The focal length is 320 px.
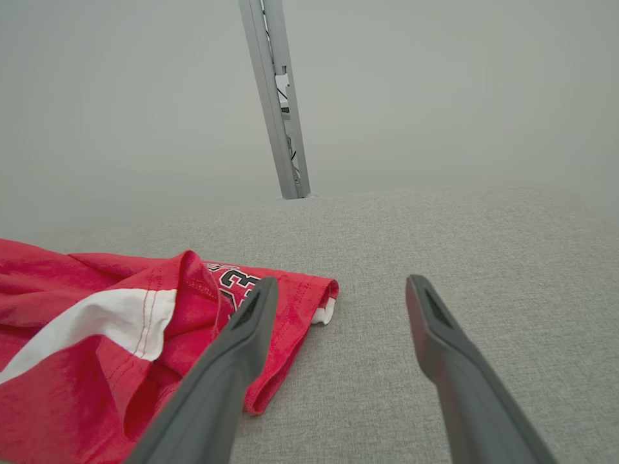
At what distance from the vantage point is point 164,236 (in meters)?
0.386

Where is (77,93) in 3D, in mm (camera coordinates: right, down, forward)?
(-447, -267, 660)

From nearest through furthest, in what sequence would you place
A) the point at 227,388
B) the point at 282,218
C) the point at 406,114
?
the point at 227,388
the point at 282,218
the point at 406,114

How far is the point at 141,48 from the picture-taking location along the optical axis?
61.8 centimetres

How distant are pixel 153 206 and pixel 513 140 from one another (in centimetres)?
81.7

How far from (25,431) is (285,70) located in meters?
0.628

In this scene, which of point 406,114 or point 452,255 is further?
point 406,114

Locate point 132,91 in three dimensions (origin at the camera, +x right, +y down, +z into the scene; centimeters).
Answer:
(-33.8, -26.9, 65.5)

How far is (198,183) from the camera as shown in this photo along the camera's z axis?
74.3 centimetres

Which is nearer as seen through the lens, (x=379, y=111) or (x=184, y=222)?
(x=184, y=222)

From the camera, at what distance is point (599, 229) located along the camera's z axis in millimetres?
295

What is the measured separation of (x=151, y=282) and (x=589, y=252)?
35.7cm

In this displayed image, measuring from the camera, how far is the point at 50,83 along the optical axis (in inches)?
25.69

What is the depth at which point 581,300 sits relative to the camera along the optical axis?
21.6 centimetres

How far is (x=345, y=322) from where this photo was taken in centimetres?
22.6

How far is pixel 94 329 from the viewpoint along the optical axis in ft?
0.625

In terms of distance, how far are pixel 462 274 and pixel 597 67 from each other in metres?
0.632

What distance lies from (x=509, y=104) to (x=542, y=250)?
1.579ft

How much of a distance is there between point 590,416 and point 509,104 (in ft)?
2.113

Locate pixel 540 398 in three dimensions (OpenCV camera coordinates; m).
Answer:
(0.130, 0.094, 0.160)

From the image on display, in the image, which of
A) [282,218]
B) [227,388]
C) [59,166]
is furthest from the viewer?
[59,166]

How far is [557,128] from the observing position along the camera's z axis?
24.98 inches

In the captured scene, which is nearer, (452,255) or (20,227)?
(452,255)
